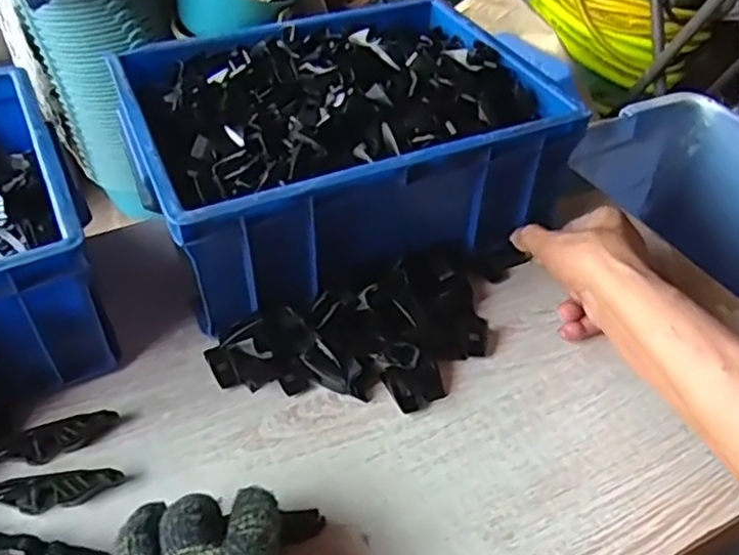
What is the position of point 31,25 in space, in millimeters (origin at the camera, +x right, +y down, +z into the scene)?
(-745, -556, 1468)

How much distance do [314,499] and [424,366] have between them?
12.5cm

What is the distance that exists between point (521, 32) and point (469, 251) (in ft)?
3.970

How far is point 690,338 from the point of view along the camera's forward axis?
394 mm

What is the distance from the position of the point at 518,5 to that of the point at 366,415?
135.9 centimetres

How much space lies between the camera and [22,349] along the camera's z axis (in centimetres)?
44.4

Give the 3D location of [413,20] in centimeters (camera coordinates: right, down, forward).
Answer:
(4.5, -26.6, 69.2)

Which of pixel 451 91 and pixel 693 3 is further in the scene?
pixel 693 3

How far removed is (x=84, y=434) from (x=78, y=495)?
1.75 inches

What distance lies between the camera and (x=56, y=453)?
44.1 centimetres

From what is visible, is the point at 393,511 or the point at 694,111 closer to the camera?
the point at 393,511

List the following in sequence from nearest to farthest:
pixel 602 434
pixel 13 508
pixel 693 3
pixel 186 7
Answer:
1. pixel 13 508
2. pixel 602 434
3. pixel 186 7
4. pixel 693 3

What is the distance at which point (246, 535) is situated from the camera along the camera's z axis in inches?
13.56

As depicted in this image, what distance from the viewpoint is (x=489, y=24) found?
1621 mm

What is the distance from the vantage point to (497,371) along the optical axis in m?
0.500

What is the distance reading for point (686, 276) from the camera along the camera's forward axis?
0.572 meters

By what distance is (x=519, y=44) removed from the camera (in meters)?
1.615

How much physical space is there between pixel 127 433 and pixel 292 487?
12.4cm

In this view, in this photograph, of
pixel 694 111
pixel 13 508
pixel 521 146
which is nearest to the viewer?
pixel 13 508

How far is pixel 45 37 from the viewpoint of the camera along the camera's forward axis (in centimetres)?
146.4

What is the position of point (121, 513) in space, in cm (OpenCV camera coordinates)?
(-15.5, 14.7, 41.4)

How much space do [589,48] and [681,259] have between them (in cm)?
149.3

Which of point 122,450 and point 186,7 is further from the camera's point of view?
point 186,7
